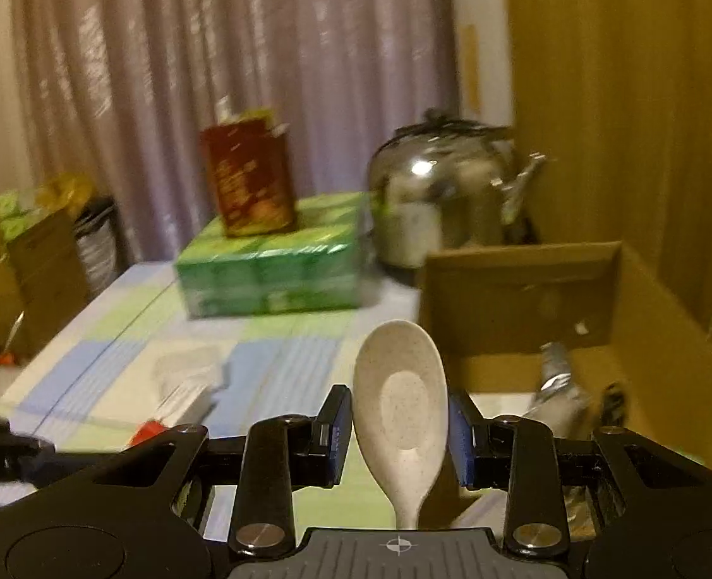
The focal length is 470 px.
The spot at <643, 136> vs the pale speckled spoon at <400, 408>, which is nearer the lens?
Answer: pale speckled spoon at <400, 408>
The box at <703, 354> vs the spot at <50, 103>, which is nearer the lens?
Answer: box at <703, 354>
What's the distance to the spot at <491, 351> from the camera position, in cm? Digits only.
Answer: 50.2
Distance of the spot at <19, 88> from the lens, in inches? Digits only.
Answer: 60.5
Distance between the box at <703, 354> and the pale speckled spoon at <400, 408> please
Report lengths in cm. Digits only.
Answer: 25.6
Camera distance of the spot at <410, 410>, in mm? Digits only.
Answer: 138
